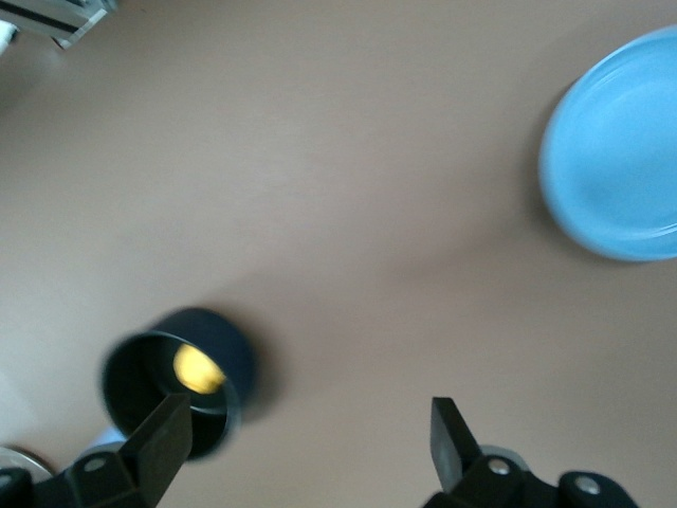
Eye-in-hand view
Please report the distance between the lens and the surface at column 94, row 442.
24.1 in
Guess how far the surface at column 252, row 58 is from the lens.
17.0 in
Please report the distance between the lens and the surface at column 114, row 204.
19.9 in
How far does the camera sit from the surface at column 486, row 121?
16.0 in
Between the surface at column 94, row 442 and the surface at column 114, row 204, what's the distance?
14.7 in
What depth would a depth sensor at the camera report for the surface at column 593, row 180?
15.5 in
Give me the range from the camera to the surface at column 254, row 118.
17.6 in
